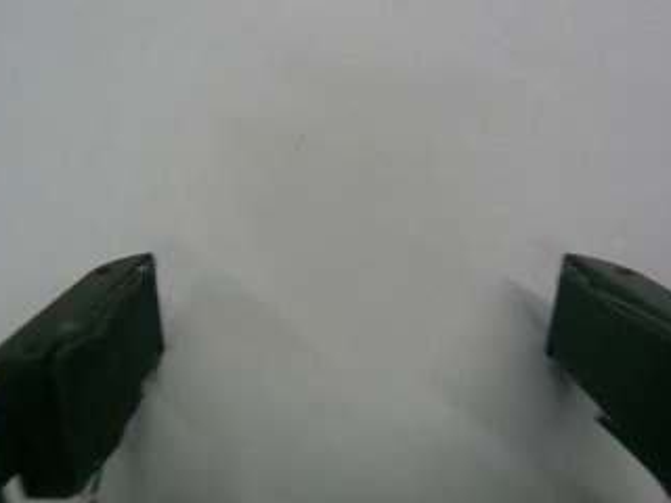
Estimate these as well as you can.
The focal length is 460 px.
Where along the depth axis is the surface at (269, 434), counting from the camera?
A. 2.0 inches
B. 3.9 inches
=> B. 3.9 inches
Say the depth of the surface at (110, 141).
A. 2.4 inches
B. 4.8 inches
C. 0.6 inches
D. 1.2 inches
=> B. 4.8 inches
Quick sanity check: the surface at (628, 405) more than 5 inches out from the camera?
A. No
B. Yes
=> A. No
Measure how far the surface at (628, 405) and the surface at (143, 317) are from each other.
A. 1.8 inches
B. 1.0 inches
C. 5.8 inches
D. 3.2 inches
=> D. 3.2 inches
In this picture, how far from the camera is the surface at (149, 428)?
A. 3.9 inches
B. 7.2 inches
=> A. 3.9 inches
